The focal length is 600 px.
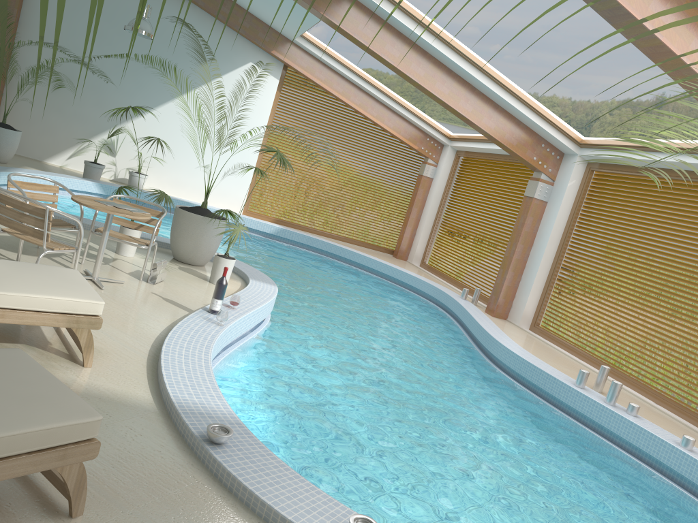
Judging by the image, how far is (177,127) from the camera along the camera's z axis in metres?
13.6

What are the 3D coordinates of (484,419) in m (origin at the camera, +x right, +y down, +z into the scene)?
(1.33, 1.54, 5.90)

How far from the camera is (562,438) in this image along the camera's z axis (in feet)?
19.7

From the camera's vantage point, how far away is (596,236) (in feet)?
32.3

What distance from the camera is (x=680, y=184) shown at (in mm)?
8461

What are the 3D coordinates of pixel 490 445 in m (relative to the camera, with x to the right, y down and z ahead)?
(1.23, 1.60, 5.26)

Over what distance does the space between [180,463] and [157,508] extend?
0.41 metres

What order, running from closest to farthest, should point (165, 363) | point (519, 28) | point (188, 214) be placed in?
point (165, 363)
point (188, 214)
point (519, 28)

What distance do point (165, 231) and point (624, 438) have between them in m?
7.99

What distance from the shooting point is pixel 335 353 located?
258 inches

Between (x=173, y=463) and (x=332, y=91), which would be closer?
(x=173, y=463)

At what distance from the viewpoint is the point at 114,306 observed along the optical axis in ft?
16.6

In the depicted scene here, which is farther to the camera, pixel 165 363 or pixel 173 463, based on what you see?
pixel 165 363

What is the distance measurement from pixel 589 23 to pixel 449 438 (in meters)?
17.1

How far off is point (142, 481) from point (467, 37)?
64.4 feet

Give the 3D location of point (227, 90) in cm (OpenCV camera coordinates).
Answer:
(-276, -389, 1372)

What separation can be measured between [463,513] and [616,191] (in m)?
7.30

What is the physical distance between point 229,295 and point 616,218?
6342mm

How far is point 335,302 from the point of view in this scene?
30.0ft

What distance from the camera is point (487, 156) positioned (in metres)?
13.3

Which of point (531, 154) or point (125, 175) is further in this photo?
point (125, 175)

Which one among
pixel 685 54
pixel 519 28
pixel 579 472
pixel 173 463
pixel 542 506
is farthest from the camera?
pixel 519 28

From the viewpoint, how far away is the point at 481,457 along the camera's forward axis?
16.1ft
